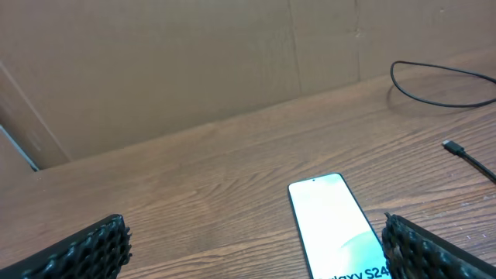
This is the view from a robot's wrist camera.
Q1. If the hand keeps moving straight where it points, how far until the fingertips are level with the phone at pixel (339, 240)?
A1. Around 117 millimeters forward.

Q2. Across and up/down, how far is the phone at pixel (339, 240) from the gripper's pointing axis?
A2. Go 95 millimeters right and 135 millimeters down.

